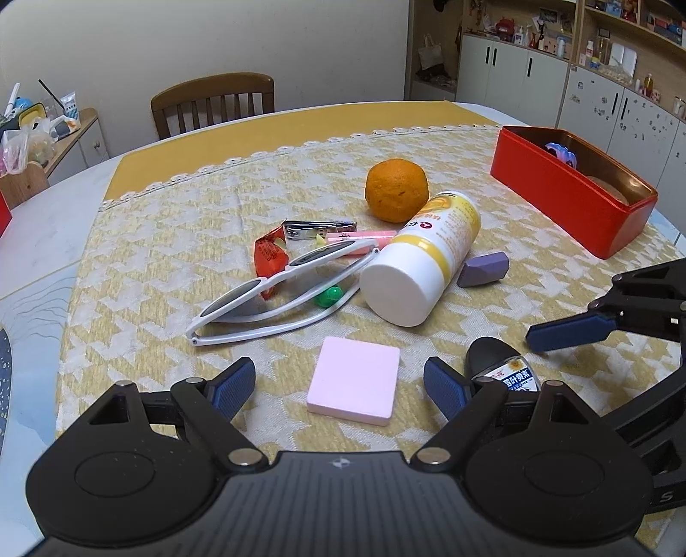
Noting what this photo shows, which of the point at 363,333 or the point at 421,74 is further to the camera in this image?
the point at 421,74

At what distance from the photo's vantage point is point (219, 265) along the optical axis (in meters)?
0.232

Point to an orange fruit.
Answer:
(396, 190)

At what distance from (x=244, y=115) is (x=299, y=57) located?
0.336 metres

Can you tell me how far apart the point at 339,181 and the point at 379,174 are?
0.287 feet

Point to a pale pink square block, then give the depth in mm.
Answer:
(353,386), 153 mm

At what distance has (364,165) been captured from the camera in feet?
1.151

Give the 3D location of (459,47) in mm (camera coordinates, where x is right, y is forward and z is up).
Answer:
(1019, 2036, 2024)

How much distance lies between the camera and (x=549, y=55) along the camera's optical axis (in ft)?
4.534

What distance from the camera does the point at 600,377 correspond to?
0.515ft

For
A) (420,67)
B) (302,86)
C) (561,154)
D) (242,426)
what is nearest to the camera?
(242,426)

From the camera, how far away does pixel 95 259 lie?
24.1cm

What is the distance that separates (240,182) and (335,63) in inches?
43.28

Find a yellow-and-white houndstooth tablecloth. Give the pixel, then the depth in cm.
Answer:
(180, 239), 25.5 cm

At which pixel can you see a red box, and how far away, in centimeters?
[570, 206], 25.7 centimeters

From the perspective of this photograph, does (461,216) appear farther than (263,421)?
Yes

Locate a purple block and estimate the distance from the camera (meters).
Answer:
(483,268), 0.202 meters

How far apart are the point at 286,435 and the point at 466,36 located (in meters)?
2.937

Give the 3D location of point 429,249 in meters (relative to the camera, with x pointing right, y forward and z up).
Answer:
(0.051, 0.176, 0.020)

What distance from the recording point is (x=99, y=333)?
0.183m

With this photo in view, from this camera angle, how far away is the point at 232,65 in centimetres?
91.4

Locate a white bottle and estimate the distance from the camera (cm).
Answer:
(423, 257), 17.1 cm

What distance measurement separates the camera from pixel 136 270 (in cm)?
22.9
